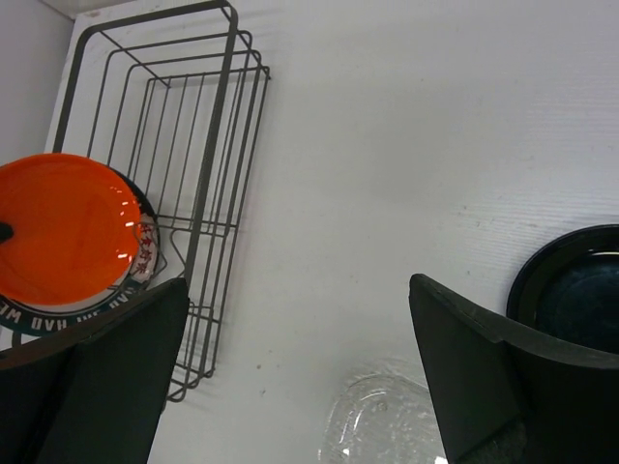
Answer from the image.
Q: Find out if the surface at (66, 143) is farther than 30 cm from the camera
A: yes
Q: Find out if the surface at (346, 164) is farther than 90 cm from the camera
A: no
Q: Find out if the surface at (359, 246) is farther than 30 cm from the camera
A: yes
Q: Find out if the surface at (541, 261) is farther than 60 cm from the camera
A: no
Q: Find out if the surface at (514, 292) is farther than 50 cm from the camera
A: no
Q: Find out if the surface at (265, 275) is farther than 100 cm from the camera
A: no
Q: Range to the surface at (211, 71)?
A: About 51.5 cm from the camera.
